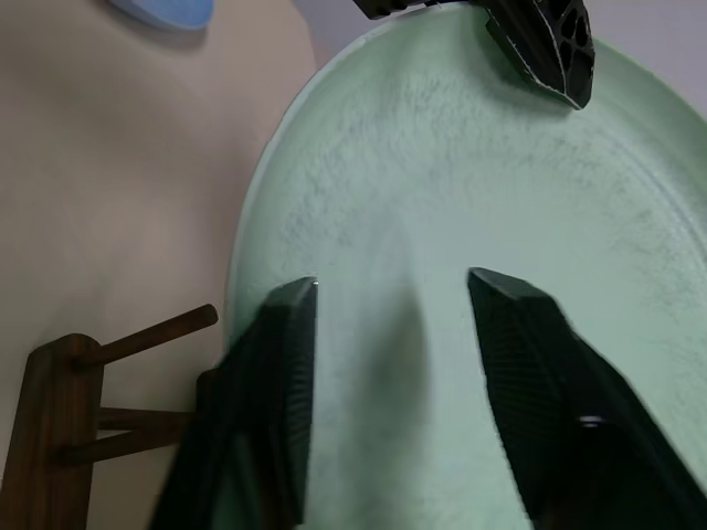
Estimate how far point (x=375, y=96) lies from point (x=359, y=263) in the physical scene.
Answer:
About 0.049 m, straight-line.
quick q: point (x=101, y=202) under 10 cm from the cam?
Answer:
No.
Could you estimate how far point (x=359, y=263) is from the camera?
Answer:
0.119 m or so.
